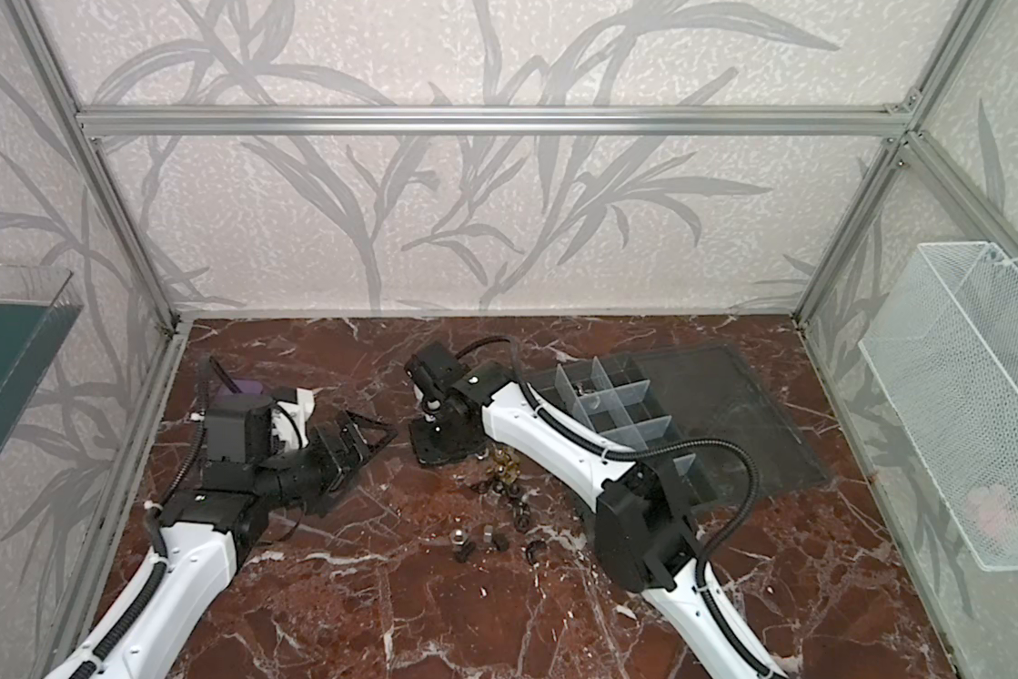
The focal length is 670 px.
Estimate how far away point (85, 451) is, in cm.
102.5
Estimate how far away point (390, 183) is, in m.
1.075
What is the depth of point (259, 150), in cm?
102.3
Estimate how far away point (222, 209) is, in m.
1.106
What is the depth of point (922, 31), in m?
0.894
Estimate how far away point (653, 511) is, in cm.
69.0
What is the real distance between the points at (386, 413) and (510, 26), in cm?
59.9
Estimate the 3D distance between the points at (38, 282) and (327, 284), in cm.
46.8
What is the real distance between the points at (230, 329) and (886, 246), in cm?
111.5
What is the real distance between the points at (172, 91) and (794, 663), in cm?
113.8
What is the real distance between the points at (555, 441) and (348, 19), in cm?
61.9
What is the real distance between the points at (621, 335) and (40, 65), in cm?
97.2
